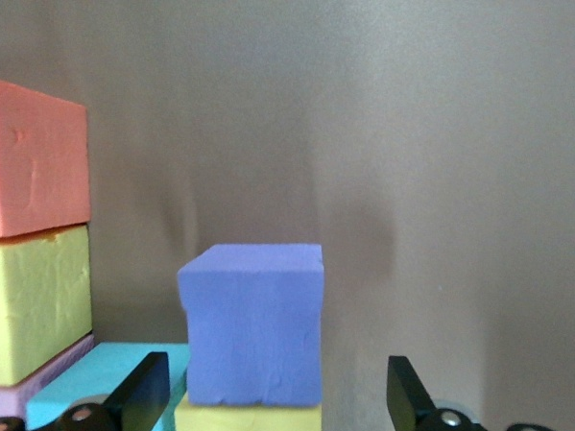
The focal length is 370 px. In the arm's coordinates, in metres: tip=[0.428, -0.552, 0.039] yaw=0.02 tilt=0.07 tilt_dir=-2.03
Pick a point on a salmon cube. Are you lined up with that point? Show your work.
Salmon cube: pixel (38, 158)
Where the gripper would land: (279, 375)
Error right in the image ≈ -0.105 m
Error up in the image ≈ 0.097 m
Image right, in the arm's axes = (cos(yaw), sin(yaw)) = (cos(0.02), sin(0.02)) = (1.000, 0.020)
Image up, in the arm's axes = (-sin(yaw), cos(yaw)) = (-0.020, 1.000)
Move = error right · image right + error up · image up = -0.105 · (1.000, 0.020) + 0.097 · (-0.020, 1.000) = (-0.107, 0.095) m
New position = tip + move = (0.428, -0.552) + (-0.107, 0.095) = (0.321, -0.457) m
Length of the move = √((-0.107)² + 0.095²) = 0.143 m
Lined up (within 0.02 m)? 0.143 ≥ 0.02, so no
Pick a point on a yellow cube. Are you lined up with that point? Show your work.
Yellow cube: pixel (38, 307)
Where the gripper would land: (279, 375)
Error right in the image ≈ -0.110 m
Error up in the image ≈ 0.030 m
Image right, in the arm's axes = (cos(yaw), sin(yaw)) = (cos(0.02), sin(0.02)) = (1.000, 0.020)
Image up, in the arm's axes = (-sin(yaw), cos(yaw)) = (-0.020, 1.000)
Move = error right · image right + error up · image up = -0.110 · (1.000, 0.020) + 0.030 · (-0.020, 1.000) = (-0.111, 0.028) m
New position = tip + move = (0.428, -0.552) + (-0.111, 0.028) = (0.317, -0.524) m
Length of the move = √((-0.111)² + 0.028²) = 0.114 m
Lined up (within 0.02 m)? 0.114 ≥ 0.02, so no
